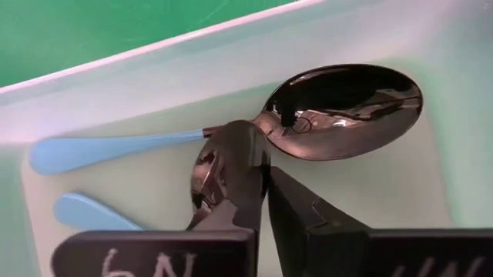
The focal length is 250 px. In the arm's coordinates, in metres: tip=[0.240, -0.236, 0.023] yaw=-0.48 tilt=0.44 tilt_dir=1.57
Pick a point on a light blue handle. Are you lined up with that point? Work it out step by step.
Light blue handle: at (58, 154)
Spot straight below the gripper: (273, 175)
Error right in the image ≈ -0.125 m
Error up in the image ≈ 0.009 m
Image right, in the arm's axes = (cos(yaw), sin(yaw)) = (cos(-0.48), sin(-0.48)) = (0.887, -0.462)
Image up, in the arm's axes = (-sin(yaw), cos(yaw)) = (0.462, 0.887)
Move = error right × image right + error up × image up = -0.125 × (0.887, -0.462) + 0.009 × (0.462, 0.887) = (-0.107, 0.066) m
Target = tip + move = (0.240, -0.236) + (-0.107, 0.066) = (0.133, -0.170) m
Length of the move = √((-0.107)² + 0.066²) = 0.126 m
Lined up (within 0.02 m)? 0.126 ≥ 0.02, so no
